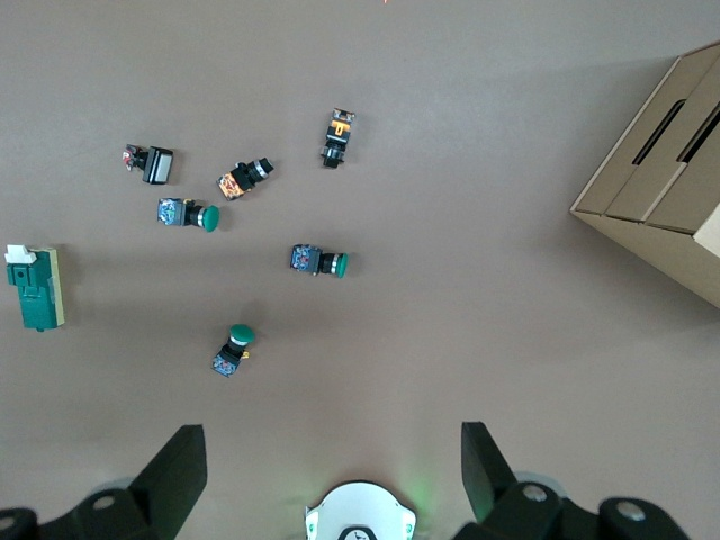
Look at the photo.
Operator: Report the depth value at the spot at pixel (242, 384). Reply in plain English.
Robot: The spot at pixel (242, 384) sits 704mm from the camera.
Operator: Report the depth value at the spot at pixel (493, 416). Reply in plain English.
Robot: The spot at pixel (493, 416) sits 708mm from the camera.
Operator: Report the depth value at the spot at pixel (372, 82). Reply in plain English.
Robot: The spot at pixel (372, 82) sits 594mm from the camera.
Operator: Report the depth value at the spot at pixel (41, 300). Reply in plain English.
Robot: The spot at pixel (41, 300) sits 641mm from the camera.
